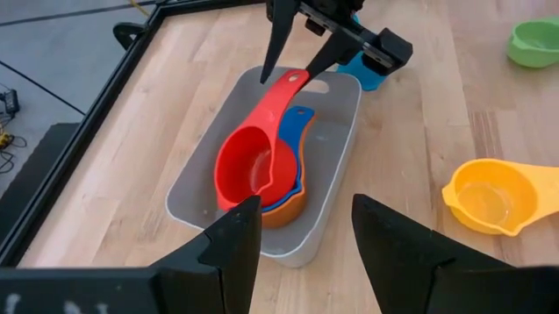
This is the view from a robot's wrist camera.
The blue cup at pixel x=297, y=122 — depth? Tell me briefly.
Answer: The camera is 11.8 inches from the blue cup at pixel x=297, y=122.
The orange cup at pixel x=283, y=210 — depth? Tell me briefly.
Answer: The camera is 10.2 inches from the orange cup at pixel x=283, y=210.
The red measuring cup at pixel x=253, y=166 — depth? Tell me briefly.
Answer: The camera is 11.4 inches from the red measuring cup at pixel x=253, y=166.
The point at x=120, y=148 — depth? Tell me briefly.
Answer: The camera is 16.9 inches from the point at x=120, y=148.
The point at x=348, y=87 — depth? Tell me briefly.
Answer: The camera is 11.4 inches from the point at x=348, y=87.
The point at x=30, y=27 — depth? Tell me briefly.
Answer: The camera is 121.0 inches from the point at x=30, y=27.
